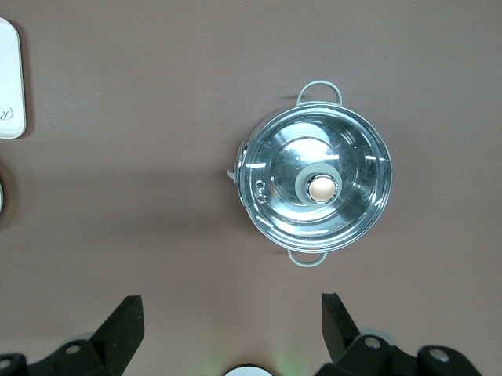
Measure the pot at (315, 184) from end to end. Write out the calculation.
Actual span ≈ 24.2 cm
Opposite edges: (255, 226), (372, 128)
Span in pixels = √((372 − 255)² + (226 − 128)²) = 153 px
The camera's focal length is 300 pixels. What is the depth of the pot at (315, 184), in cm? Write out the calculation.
Depth = focal length × actual span / span in pixels = 300 × 24.2 / 153 = 47.5 cm
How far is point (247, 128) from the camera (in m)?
0.598
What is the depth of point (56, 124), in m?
0.601
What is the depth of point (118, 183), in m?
0.625
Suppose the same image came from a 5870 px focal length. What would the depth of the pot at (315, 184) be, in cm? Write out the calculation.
Depth = focal length × actual span / span in pixels = 5870 × 24.2 / 153 = 928.5 cm
